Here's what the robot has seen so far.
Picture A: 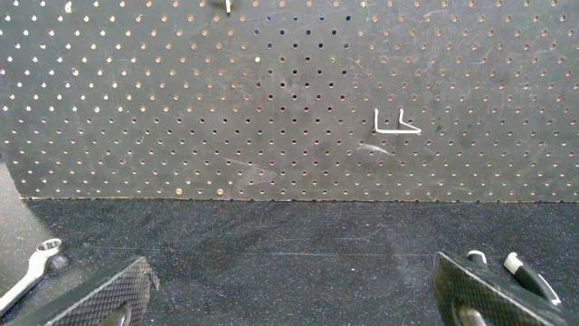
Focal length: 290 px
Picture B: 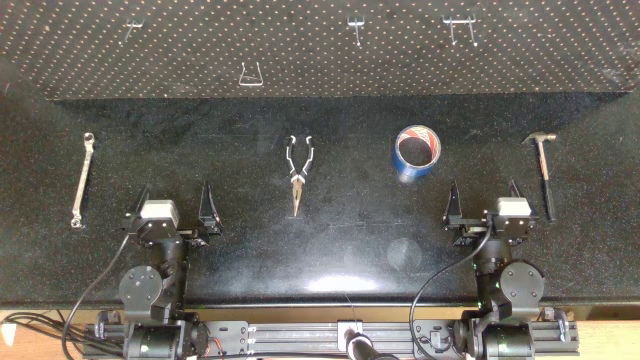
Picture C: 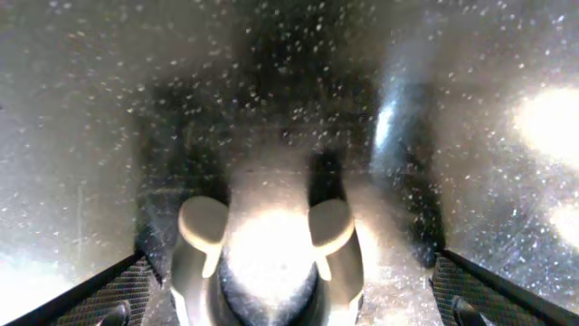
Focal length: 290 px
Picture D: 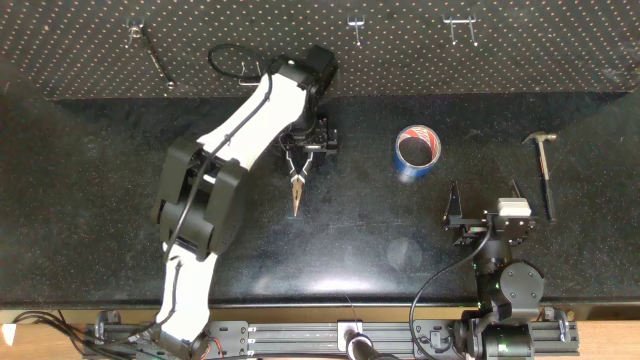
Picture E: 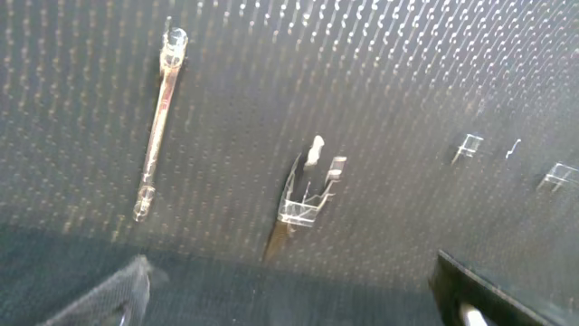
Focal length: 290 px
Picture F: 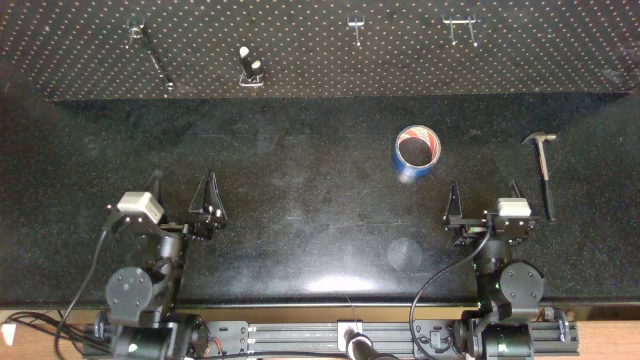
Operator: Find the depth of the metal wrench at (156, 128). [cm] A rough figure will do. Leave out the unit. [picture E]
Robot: 31
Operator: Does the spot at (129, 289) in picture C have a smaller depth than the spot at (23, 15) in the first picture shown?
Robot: yes
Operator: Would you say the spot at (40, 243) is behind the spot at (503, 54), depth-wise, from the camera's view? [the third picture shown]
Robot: yes
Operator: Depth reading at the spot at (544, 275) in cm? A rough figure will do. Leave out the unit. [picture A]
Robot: 28
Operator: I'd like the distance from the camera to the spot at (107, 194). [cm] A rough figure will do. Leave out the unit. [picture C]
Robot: 8
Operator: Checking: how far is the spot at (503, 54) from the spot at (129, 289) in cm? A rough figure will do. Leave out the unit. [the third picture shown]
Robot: 11
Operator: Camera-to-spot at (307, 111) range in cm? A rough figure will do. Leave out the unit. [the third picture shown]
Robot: 7
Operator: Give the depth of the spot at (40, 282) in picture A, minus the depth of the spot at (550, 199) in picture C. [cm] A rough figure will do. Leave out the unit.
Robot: 19
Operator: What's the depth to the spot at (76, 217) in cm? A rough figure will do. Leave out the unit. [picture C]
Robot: 8
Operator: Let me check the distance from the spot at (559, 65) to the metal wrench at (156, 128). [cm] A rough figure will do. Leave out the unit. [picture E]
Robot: 49
